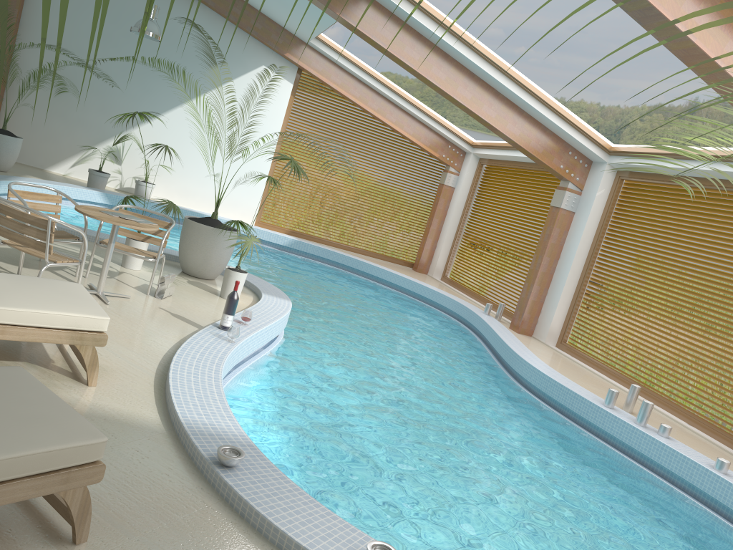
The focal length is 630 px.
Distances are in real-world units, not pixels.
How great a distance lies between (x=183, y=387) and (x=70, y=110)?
11.0 meters

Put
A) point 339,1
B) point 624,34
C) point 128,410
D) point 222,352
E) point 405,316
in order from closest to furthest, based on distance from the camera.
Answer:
point 128,410 < point 222,352 < point 339,1 < point 405,316 < point 624,34

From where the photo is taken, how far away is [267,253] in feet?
42.3

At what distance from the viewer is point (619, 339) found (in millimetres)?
9487

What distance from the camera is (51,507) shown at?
8.38 ft

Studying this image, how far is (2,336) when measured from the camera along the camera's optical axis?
3.39 metres

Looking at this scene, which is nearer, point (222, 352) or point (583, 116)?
point (222, 352)

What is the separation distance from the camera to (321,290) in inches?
417

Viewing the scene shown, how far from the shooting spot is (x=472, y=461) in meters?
5.11

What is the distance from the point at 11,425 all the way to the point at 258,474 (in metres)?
1.27

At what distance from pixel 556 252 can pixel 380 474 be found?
711cm

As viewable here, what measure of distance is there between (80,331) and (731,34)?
5.00 m

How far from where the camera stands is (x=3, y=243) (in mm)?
4959

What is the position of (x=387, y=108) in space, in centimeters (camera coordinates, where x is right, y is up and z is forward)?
(48, 375, 1432)

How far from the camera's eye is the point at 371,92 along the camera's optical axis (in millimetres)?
14148

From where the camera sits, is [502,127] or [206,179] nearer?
[502,127]

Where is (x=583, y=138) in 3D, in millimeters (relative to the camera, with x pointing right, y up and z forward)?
(3344, 2106, 9803)

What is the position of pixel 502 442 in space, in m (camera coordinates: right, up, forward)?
(1.25, -1.53, 5.80)

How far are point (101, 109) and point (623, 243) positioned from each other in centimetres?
1040

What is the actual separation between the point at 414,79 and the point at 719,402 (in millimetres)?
12991

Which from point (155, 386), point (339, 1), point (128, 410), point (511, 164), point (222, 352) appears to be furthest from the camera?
point (511, 164)

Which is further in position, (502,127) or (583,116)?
(583,116)

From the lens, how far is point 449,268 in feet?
49.4
